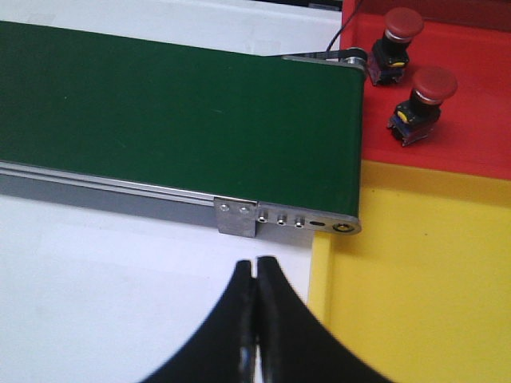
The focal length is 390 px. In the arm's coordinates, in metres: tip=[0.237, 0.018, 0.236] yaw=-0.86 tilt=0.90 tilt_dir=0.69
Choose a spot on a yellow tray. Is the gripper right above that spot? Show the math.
Yellow tray: at (412, 291)
Going straight down, the gripper lands at: (256, 373)
Error right in the picture ≈ 0.133 m
Error up in the picture ≈ 0.061 m
Picture right, in the arm's axes = (cos(yaw), sin(yaw)) = (cos(-0.86), sin(-0.86)) = (0.652, -0.758)
Picture up, in the arm's axes = (-sin(yaw), cos(yaw)) = (0.758, 0.652)
Move = error right × picture right + error up × picture up = 0.133 × (0.652, -0.758) + 0.061 × (0.758, 0.652) = (0.133, -0.061) m
Goal = tip + move = (0.237, 0.018) + (0.133, -0.061) = (0.370, -0.043) m
Distance to move = √(0.133² + (-0.061)²) = 0.146 m
Lined up (within 0.02 m)? 0.146 ≥ 0.02, so no
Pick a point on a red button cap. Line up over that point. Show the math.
Red button cap: at (403, 21)
Going straight down, the gripper lands at: (256, 373)
Error right in the picture ≈ 0.146 m
Error up in the picture ≈ 0.300 m
Picture right, in the arm's axes = (cos(yaw), sin(yaw)) = (cos(-0.86), sin(-0.86)) = (0.652, -0.758)
Picture up, in the arm's axes = (-sin(yaw), cos(yaw)) = (0.758, 0.652)
Move = error right × picture right + error up × picture up = 0.146 × (0.652, -0.758) + 0.300 × (0.758, 0.652) = (0.323, 0.085) m
Goal = tip + move = (0.237, 0.018) + (0.323, 0.085) = (0.560, 0.103) m
Distance to move = √(0.323² + 0.085²) = 0.334 m
Lined up before moving (within 0.02 m)? 0.334 ≥ 0.02, so no
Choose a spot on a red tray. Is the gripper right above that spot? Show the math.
Red tray: at (469, 141)
Going straight down, the gripper lands at: (256, 373)
Error right in the picture ≈ 0.223 m
Error up in the picture ≈ 0.214 m
Picture right, in the arm's axes = (cos(yaw), sin(yaw)) = (cos(-0.86), sin(-0.86)) = (0.652, -0.758)
Picture up, in the arm's axes = (-sin(yaw), cos(yaw)) = (0.758, 0.652)
Move = error right × picture right + error up × picture up = 0.223 × (0.652, -0.758) + 0.214 × (0.758, 0.652) = (0.308, -0.030) m
Goal = tip + move = (0.237, 0.018) + (0.308, -0.030) = (0.545, -0.012) m
Distance to move = √(0.308² + (-0.030)²) = 0.309 m
Lined up (within 0.02 m)? 0.309 ≥ 0.02, so no
